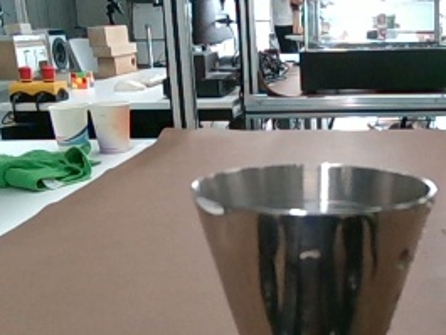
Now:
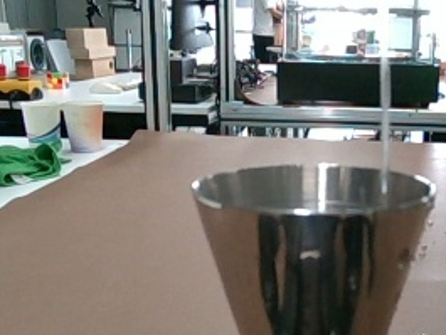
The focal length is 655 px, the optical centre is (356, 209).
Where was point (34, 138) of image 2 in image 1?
[63, 141]
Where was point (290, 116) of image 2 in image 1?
[313, 107]
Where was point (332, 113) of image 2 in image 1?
[356, 102]
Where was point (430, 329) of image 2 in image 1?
out of view
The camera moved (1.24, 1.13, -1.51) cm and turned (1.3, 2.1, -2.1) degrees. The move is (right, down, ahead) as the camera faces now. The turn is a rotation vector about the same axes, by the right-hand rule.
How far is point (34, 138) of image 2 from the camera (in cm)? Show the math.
In image 1: (63, 141)
Lens distortion: small
Corrected for the turn = (63, 141) rotated by (-1.3, -2.1, 2.1) degrees = (37, 144)
Parallax in y = 144 - 138 = 6 px, too small to triangulate
Depth ~ 117.1 cm
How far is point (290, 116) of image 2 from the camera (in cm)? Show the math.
In image 1: (313, 107)
Lens distortion: small
Corrected for the turn = (313, 107) rotated by (-1.3, -2.1, 2.1) degrees = (293, 120)
Parallax in y = 120 - 116 = 4 px, too small to triangulate
Depth ~ 184.7 cm
